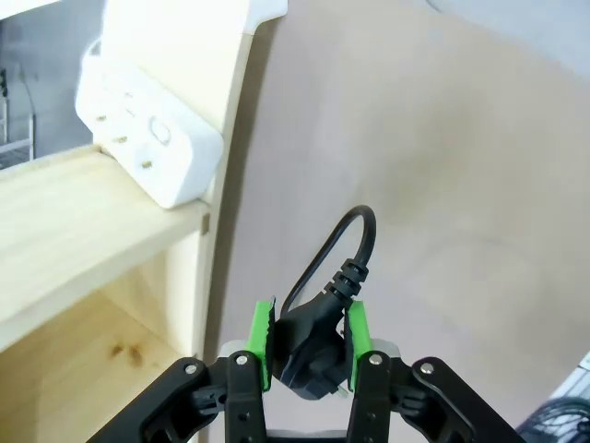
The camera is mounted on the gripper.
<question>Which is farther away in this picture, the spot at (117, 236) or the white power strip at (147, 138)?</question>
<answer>the white power strip at (147, 138)</answer>
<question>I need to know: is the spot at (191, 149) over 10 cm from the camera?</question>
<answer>yep</answer>
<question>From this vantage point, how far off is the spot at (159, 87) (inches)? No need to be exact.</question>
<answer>roughly 10 in</answer>
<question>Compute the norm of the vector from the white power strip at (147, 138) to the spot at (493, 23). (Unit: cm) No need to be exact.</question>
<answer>roughly 29 cm</answer>
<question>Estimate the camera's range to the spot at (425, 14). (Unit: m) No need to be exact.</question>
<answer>roughly 0.21 m</answer>
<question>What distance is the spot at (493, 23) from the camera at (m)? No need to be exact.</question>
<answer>roughly 0.19 m</answer>
